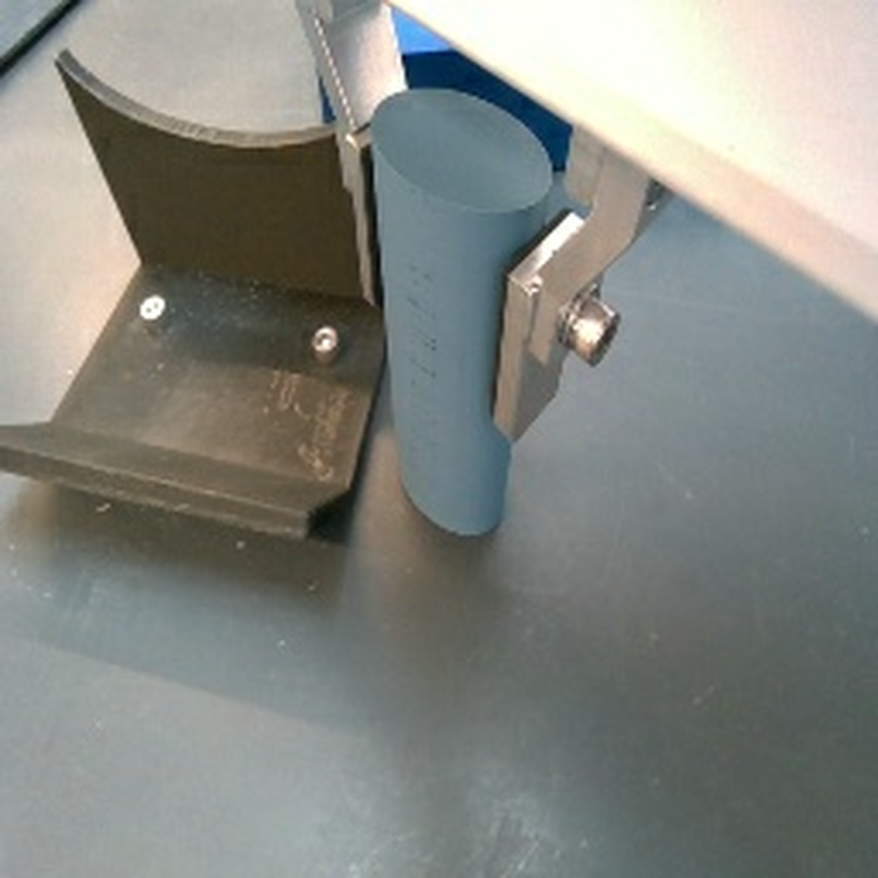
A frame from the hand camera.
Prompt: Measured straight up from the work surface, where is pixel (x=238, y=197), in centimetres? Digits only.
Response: 4.0

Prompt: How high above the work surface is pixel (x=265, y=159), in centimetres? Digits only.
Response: 5.3

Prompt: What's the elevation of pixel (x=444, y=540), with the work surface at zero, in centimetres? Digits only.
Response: 0.0

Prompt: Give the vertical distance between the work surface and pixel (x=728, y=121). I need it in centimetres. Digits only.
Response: 12.9

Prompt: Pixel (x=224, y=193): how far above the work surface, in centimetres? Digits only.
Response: 4.0

